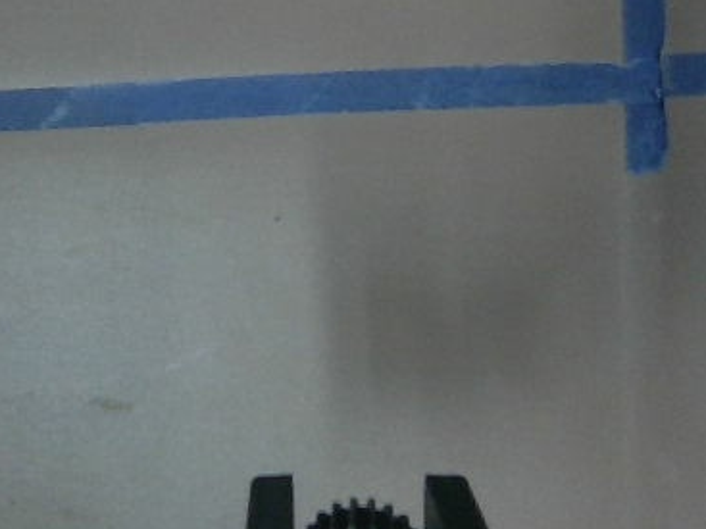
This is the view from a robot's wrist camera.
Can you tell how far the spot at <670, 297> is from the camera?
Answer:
Approx. 22 cm
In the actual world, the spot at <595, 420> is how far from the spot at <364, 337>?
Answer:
Approx. 6 cm
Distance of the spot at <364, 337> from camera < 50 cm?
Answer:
Yes
